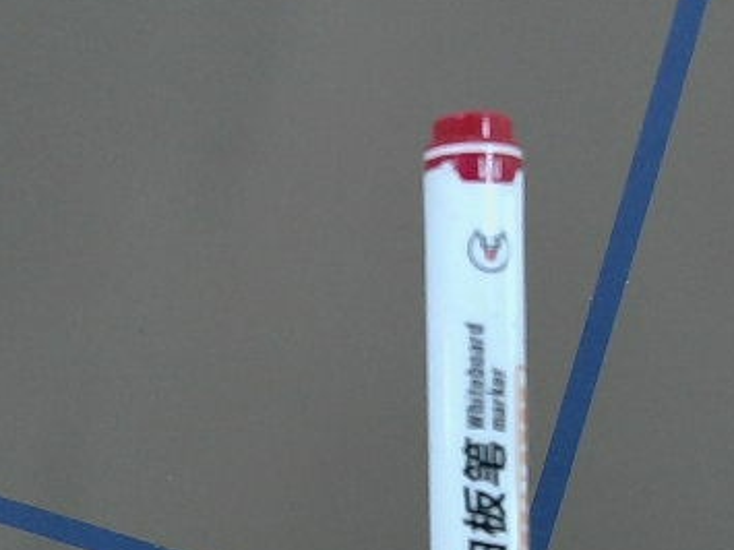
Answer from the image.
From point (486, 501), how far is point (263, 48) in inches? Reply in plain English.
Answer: distance from point (486, 501) to point (263, 48) is roughly 10.7 in
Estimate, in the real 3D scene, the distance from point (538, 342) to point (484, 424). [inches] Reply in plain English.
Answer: Point (538, 342) and point (484, 424) sit about 8.8 in from each other.
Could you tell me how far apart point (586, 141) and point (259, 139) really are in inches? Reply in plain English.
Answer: The distance of point (586, 141) from point (259, 139) is about 4.7 in.
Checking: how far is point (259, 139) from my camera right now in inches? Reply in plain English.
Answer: From the lens, point (259, 139) is about 14.4 in away.
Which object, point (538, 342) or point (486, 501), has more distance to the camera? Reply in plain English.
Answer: Of point (538, 342) and point (486, 501), the camera is farther from point (538, 342).
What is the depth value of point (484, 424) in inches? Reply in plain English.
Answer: From the viewpoint of this photo, point (484, 424) is 5.0 in away.
